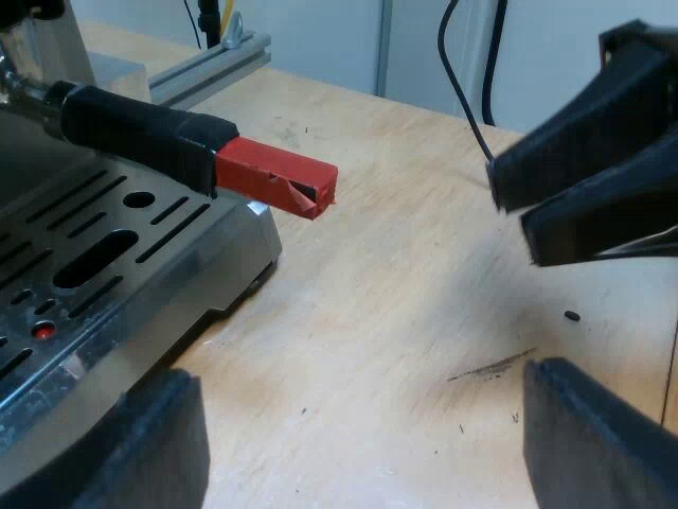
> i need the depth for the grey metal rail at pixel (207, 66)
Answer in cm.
63.6
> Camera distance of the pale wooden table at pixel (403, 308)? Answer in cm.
41.7
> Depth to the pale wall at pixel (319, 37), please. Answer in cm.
125.7
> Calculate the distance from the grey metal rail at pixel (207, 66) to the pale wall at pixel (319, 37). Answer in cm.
67.6
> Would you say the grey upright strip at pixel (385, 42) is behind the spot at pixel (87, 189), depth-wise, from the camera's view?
Yes.
